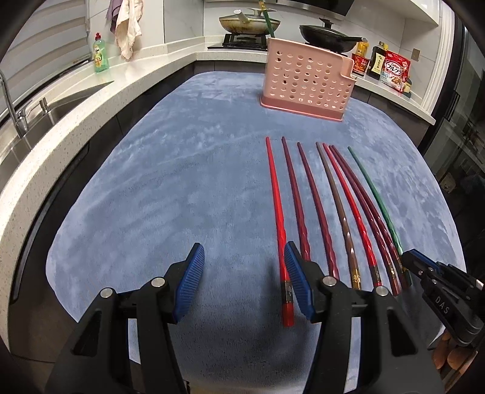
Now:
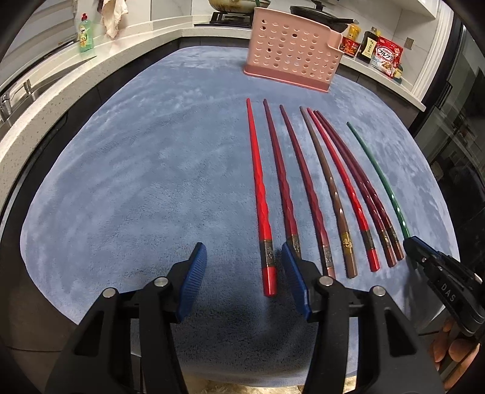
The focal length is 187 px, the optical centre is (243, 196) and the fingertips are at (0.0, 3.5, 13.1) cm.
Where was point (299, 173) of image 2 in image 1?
[316, 215]
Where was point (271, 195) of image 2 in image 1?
[291, 238]
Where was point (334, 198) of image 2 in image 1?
[346, 238]
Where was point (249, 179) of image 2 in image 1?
[271, 225]
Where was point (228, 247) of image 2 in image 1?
[253, 287]
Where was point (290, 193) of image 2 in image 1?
[307, 236]
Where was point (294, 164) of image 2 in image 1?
[311, 206]
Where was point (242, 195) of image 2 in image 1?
[266, 240]
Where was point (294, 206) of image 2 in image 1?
[311, 248]
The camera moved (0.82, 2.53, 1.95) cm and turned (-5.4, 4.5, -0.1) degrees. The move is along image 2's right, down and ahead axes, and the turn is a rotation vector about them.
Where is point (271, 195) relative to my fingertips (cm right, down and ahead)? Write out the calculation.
Match in image 1: (291, 238)
Lens distortion: too large to triangulate
Depth ≈ 15.6 cm
Right of the camera = (x − centre x) × depth / focal length = (271 − 243) × 15.6 / 187 = 2.3 cm
Down from the camera = (y − centre y) × depth / focal length = (195 − 196) × 15.6 / 187 = -0.1 cm
Offset = (right, down, depth) − fingertips = (2.3, -0.1, 15.6) − (0.0, 3.5, 13.1) = (2.3, -3.6, 2.5) cm
Between the fingers? no
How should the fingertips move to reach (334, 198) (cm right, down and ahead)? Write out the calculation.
Match in image 1: (346, 238)
Lens distortion: too large to triangulate
Depth ≈ 16.2 cm
Right of the camera ≈ 8.6 cm
Down from the camera ≈ 0.2 cm
Offset = (right, down, depth) − fingertips = (8.6, 0.2, 16.2) − (0.0, 3.5, 13.1) = (8.6, -3.3, 3.1) cm
Between the fingers? no
